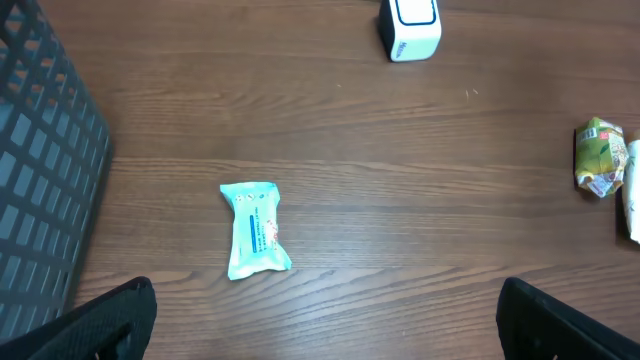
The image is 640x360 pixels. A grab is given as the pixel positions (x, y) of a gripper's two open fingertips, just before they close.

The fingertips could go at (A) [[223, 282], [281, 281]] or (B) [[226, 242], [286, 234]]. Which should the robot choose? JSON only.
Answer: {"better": "B", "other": "slips"}

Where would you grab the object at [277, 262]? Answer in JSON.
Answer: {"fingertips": [[227, 233], [284, 223]]}

